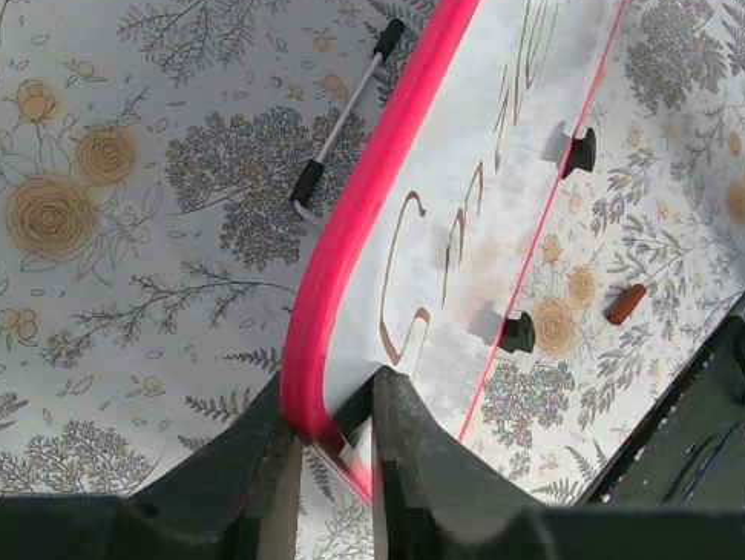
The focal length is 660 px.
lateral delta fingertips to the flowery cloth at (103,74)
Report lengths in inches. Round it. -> left: 5
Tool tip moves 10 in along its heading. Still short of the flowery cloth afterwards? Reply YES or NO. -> NO
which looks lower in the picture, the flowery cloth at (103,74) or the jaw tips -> the jaw tips
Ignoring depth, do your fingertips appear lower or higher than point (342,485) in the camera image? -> higher
